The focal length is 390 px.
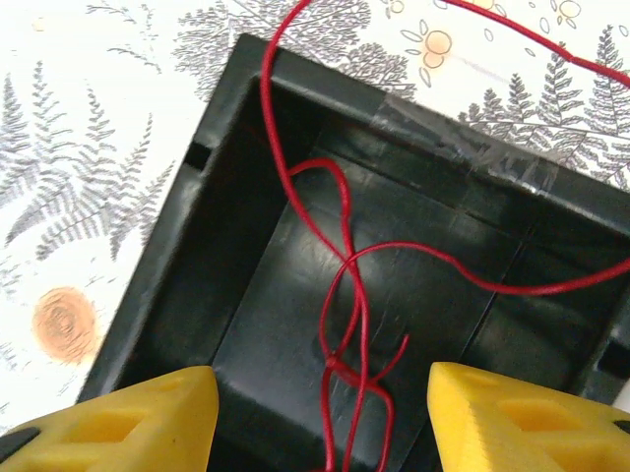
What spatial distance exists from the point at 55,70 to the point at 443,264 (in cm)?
21.9

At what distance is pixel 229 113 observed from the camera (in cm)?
10.0

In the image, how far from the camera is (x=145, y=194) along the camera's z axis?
19.2 centimetres

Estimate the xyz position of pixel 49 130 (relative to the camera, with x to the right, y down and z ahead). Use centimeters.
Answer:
(-14.2, -5.6, 20.2)

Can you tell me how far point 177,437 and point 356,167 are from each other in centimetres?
12.6

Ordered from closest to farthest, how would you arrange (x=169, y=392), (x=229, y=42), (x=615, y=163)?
(x=169, y=392)
(x=615, y=163)
(x=229, y=42)

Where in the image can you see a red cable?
(346, 258)

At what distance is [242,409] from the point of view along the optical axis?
7.04 inches

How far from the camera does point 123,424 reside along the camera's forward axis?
72 millimetres

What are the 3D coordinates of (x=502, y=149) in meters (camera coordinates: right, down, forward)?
(0.043, -0.020, 0.089)

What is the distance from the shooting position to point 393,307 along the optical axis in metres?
0.167

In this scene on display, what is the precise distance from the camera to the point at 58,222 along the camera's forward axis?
201mm

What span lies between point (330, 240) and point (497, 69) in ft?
0.334

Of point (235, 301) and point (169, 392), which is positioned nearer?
point (169, 392)

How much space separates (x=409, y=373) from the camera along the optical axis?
165mm

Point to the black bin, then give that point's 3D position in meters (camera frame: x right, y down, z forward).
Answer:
(188,247), at (-0.037, 0.003, 0.110)

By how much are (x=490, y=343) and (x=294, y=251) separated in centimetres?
9.2

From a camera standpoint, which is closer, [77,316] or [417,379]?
[417,379]

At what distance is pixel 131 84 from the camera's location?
0.631 ft
